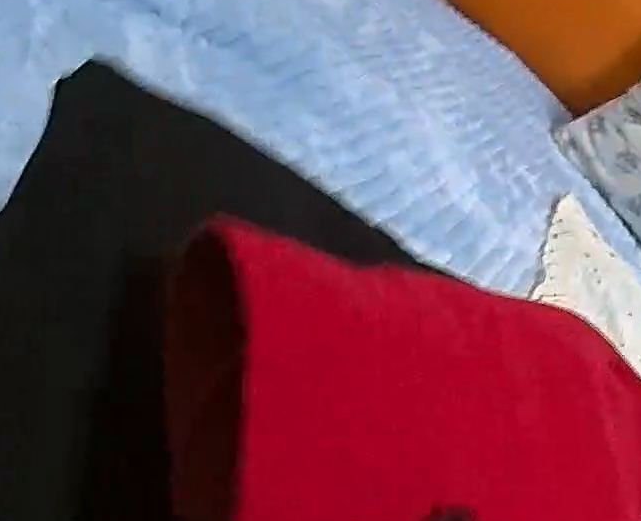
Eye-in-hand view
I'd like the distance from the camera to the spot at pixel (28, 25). Approximately 368 mm.
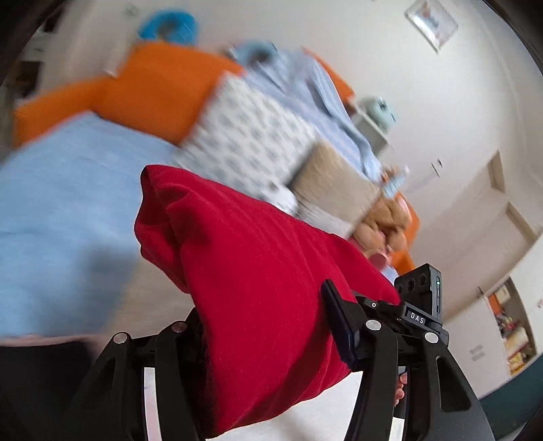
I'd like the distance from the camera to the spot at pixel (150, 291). Approximately 382 mm.
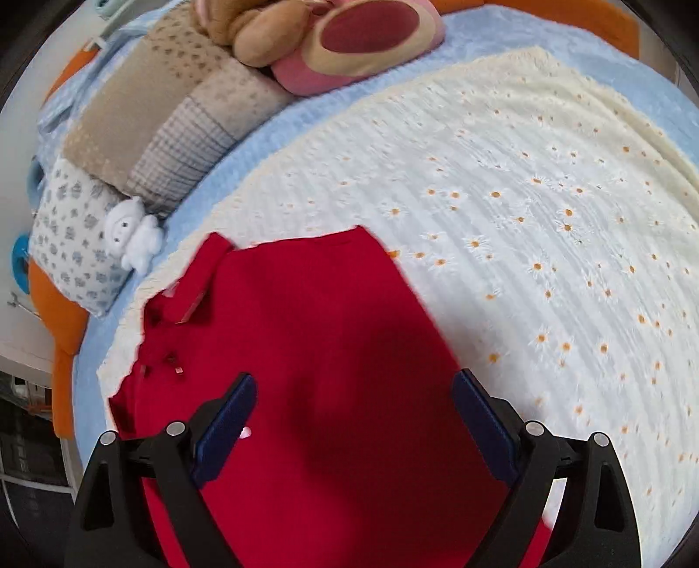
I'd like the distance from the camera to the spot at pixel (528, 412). Approximately 127 mm.
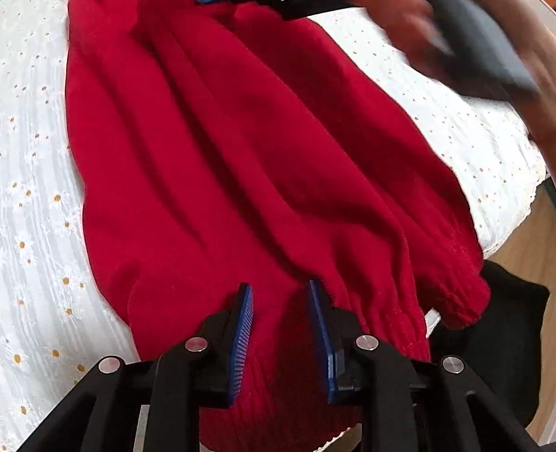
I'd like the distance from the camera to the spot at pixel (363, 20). Approximately 436 mm.
